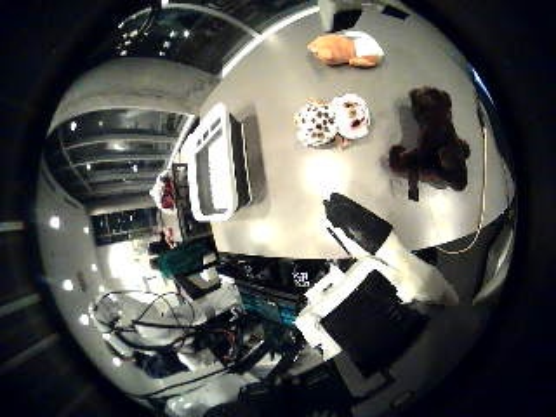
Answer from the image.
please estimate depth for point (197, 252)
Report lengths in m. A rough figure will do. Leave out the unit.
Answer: 1.89
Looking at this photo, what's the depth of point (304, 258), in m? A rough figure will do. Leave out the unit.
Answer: 0.36
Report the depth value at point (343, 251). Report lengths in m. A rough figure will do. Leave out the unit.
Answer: 0.29
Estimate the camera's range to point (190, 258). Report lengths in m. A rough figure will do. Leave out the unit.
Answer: 1.77
